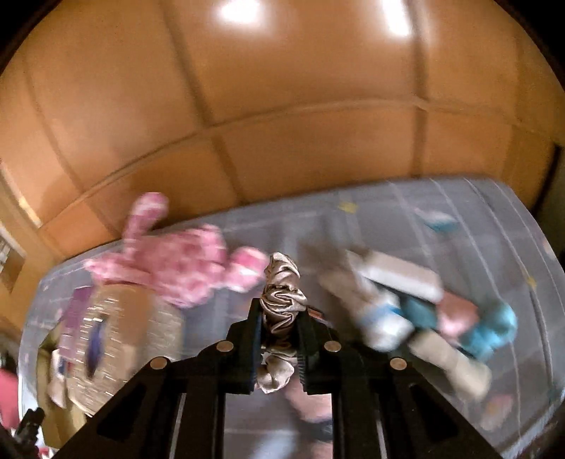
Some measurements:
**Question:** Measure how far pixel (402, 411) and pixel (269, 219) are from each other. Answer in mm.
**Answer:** 350 mm.

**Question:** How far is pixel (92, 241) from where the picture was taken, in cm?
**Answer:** 50.8 cm.

